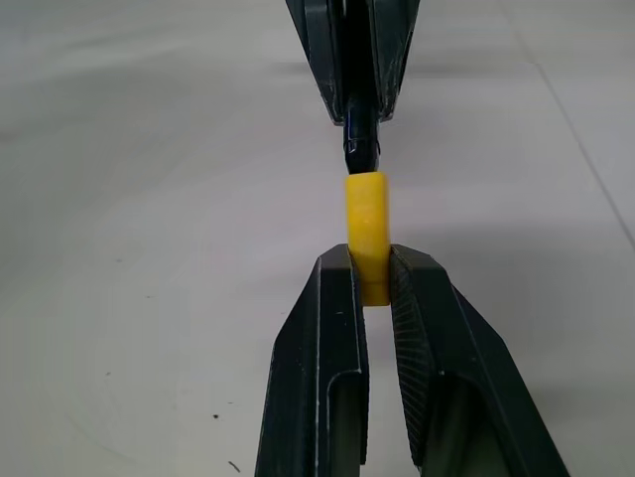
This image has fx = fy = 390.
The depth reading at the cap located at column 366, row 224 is 94 mm.
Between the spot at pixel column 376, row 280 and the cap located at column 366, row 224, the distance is 14 mm.
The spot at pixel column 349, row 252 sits 93 mm from the camera.
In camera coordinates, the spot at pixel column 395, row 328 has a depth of 85 mm.
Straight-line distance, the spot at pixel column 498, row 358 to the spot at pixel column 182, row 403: 139 mm.
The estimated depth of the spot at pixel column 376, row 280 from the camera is 93 mm.
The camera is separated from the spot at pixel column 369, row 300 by 94 mm.
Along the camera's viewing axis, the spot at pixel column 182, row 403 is 162 mm out.
